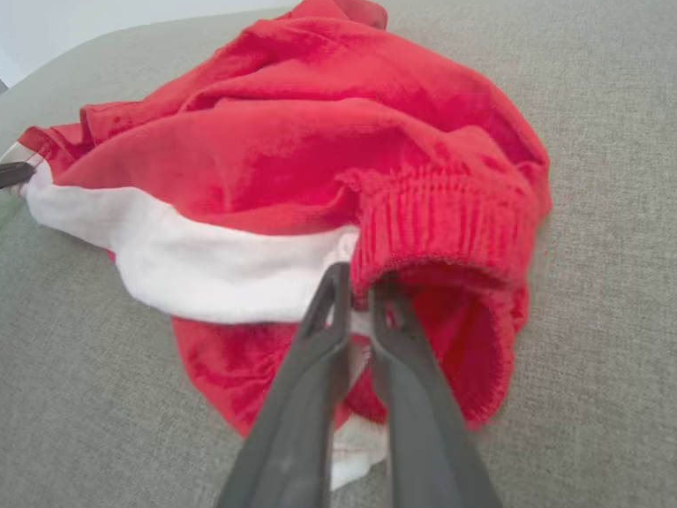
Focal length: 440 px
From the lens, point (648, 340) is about 11.6 cm away.
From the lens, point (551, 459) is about 11.1 cm away.
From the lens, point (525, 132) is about 13.1 cm away.
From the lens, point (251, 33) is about 20.5 cm away.
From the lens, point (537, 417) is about 11.7 cm away.
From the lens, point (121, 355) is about 18.0 cm away.
